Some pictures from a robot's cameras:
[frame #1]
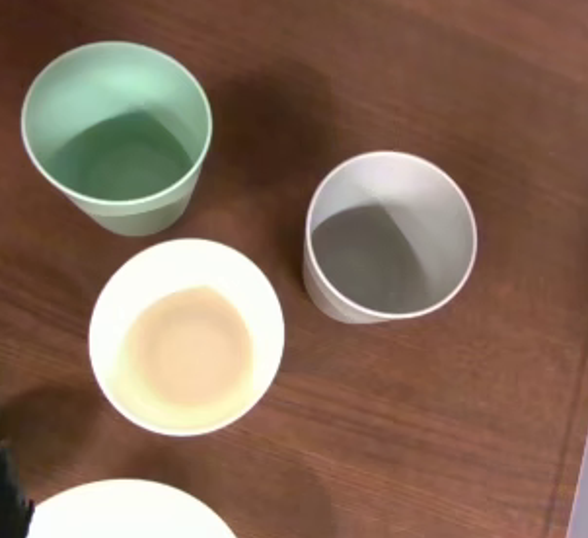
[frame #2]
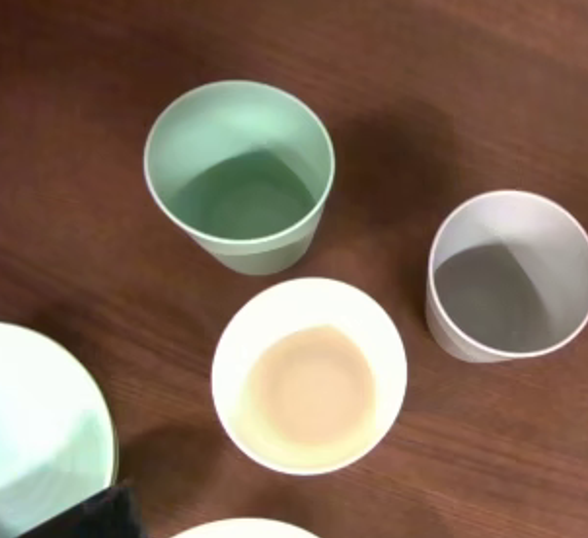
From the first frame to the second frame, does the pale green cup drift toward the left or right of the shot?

right

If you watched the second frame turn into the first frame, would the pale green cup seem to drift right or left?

left

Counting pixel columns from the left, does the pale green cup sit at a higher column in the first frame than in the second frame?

no

